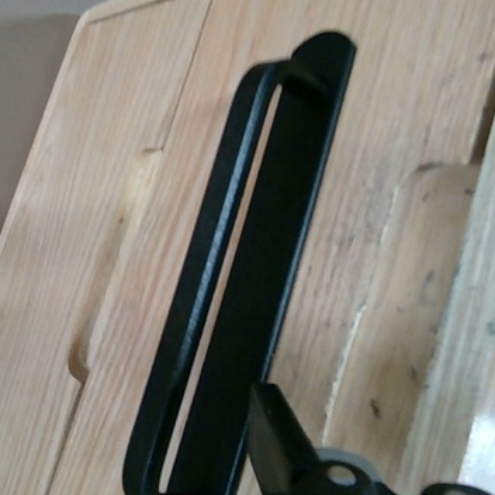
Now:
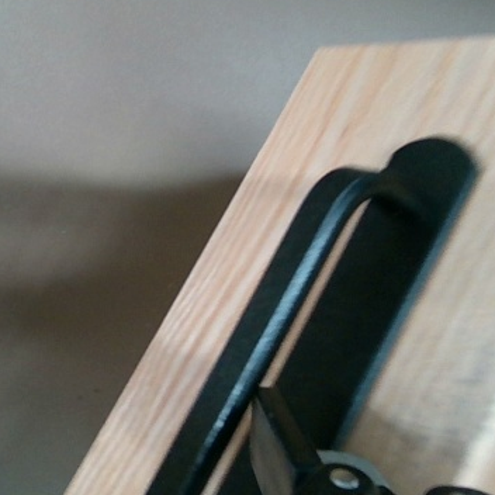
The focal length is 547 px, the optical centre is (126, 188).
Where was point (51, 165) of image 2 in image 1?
out of view
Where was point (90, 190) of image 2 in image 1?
out of view
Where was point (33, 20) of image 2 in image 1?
out of view
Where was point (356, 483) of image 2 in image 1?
on the gripper
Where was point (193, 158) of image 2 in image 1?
out of view
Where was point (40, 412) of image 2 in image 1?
out of view
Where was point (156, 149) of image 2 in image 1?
out of view
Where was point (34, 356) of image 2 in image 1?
out of view
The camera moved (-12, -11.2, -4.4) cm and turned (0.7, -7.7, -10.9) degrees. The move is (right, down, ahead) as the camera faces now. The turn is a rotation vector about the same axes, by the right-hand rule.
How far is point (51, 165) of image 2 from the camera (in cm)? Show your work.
In image 1: out of view, so can't triangulate
Estimated depth ≈ 36.8 cm
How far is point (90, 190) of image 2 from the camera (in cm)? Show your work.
In image 1: out of view, so can't triangulate
Estimated depth ≈ 38.2 cm
